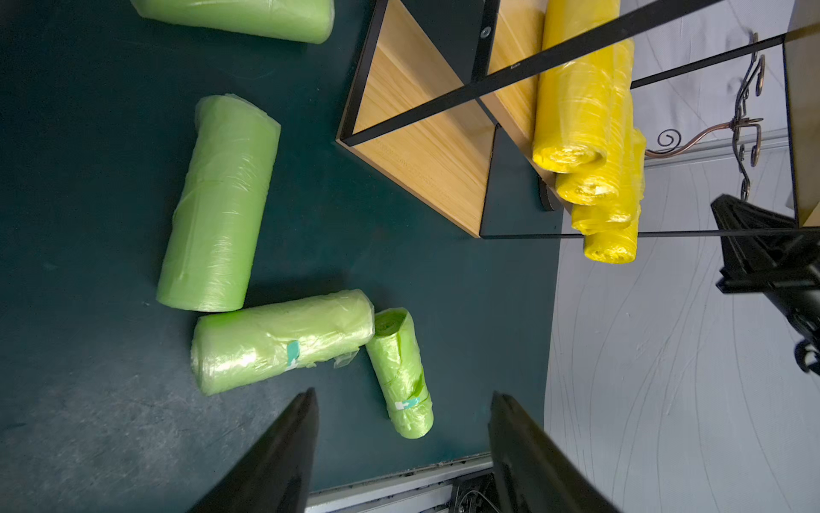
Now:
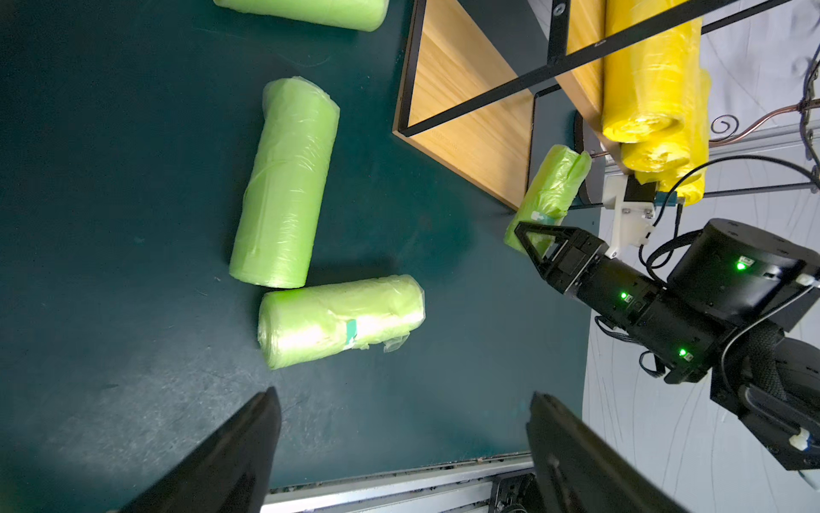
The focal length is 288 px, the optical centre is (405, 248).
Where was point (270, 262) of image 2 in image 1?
[200, 287]
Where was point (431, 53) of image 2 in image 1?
[385, 69]
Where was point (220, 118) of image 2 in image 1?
[147, 135]
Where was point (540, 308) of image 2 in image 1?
[501, 312]
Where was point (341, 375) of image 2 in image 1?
[288, 393]
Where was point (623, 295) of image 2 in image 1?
moved
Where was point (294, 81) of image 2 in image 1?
[227, 98]
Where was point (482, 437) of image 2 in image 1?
[442, 442]
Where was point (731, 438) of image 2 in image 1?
[674, 429]
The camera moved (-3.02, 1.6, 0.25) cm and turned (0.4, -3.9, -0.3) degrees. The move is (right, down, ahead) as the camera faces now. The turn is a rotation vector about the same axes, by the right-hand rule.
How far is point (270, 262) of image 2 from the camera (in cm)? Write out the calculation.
In image 1: (200, 287)
Lens distortion: small
Corrected for the turn = (200, 287) rotated by (-0.4, 3.9, 0.3) degrees = (228, 286)
Parallax in x = 228 - 270 = -42 px
Pixels from centre = 228 - 405 = -177 px
Depth = (focal length * move right - pixels from centre * move ahead) / parallax = (288 * (-3.02) - (-177) * 0.25) / (-42) = (-869.76 - (-44.25)) / (-42) = -825.51 / (-42) = 19.7 cm
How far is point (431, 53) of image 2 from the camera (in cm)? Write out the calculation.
In image 1: (385, 69)
Lens distortion: small, but non-square pixels can throw off triangulation
Depth: about 33.0 cm
